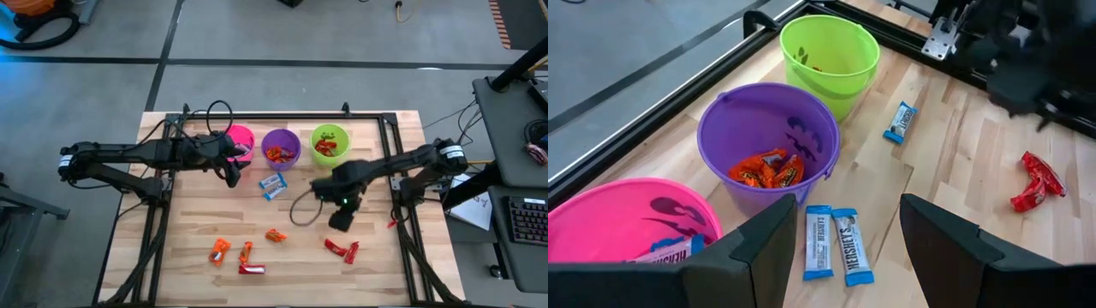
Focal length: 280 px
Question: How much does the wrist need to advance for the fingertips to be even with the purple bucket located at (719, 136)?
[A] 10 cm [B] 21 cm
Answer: [B] 21 cm

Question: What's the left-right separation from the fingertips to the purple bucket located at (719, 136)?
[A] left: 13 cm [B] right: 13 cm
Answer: [A] left: 13 cm

